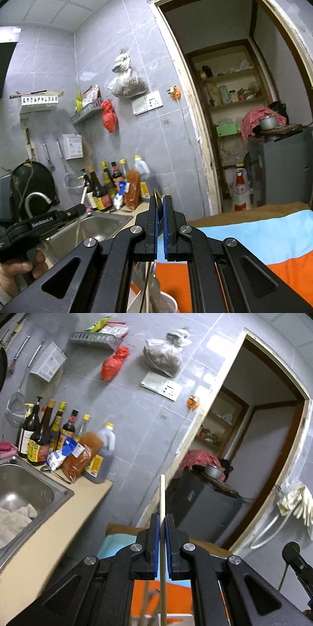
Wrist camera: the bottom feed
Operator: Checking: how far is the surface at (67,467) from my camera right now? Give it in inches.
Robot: Around 20.4 inches.
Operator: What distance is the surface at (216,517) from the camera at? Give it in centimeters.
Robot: Approximately 119.0 centimeters.
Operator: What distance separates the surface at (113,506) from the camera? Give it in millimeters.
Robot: I'd estimate 729 millimeters.
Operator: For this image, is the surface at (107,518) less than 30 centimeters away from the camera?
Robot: No
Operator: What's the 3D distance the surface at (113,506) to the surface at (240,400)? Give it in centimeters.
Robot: I get 209.7 centimeters.
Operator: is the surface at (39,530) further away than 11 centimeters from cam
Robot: Yes
